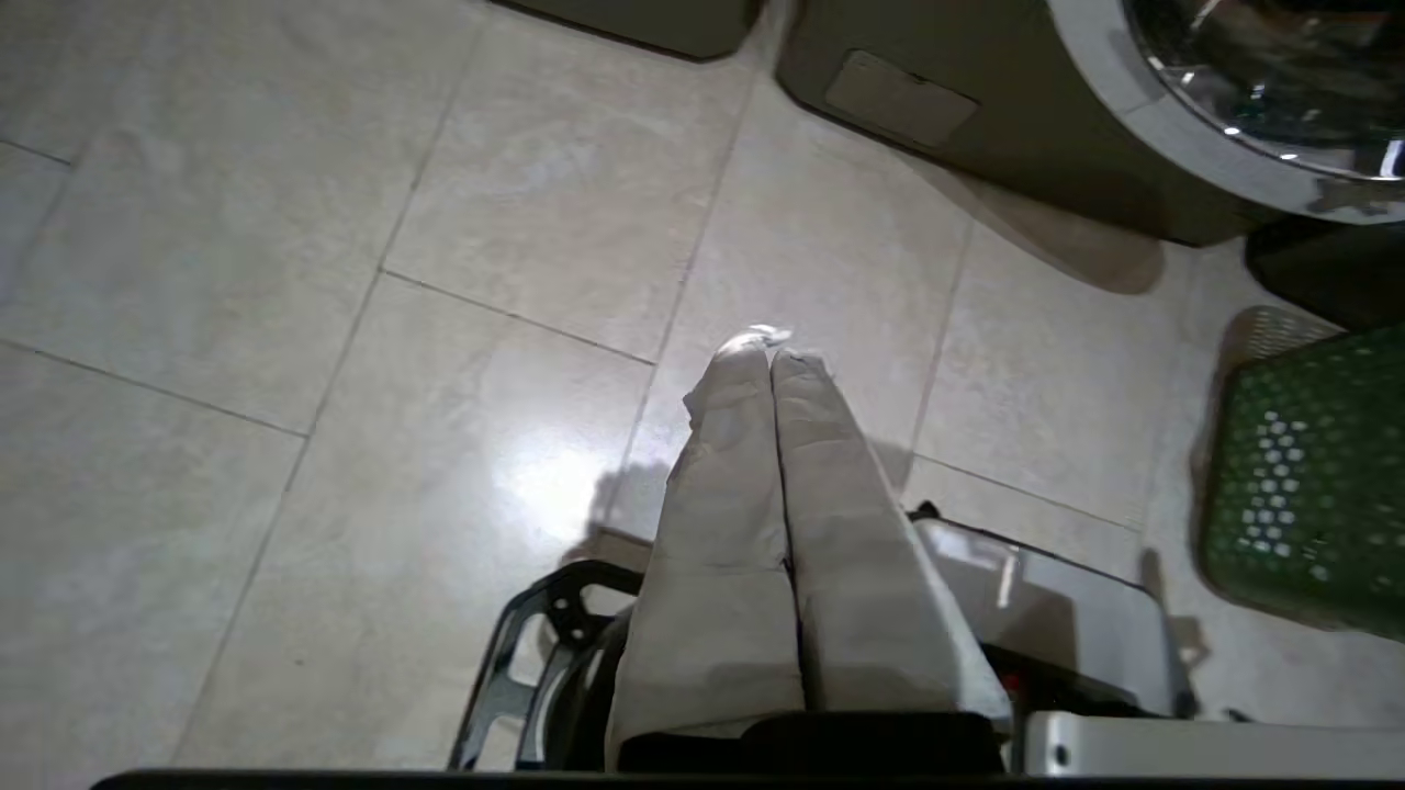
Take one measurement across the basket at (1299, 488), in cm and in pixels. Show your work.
Actual size ≈ 32.0 cm
Opposite edges: (1299, 347), (1299, 620)
Size in the image = 620 - 347 = 273 px
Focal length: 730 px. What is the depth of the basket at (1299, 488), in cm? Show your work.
Distance from the camera = focal length · actual size / size in the image = 730 · 32.0 / 273 = 85.6 cm
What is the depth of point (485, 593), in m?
0.80
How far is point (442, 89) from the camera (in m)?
0.87
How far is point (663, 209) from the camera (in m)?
0.89
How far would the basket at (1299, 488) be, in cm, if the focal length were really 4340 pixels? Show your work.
Distance from the camera = focal length · actual size / size in the image = 4340 · 32.0 / 273 = 508.7 cm
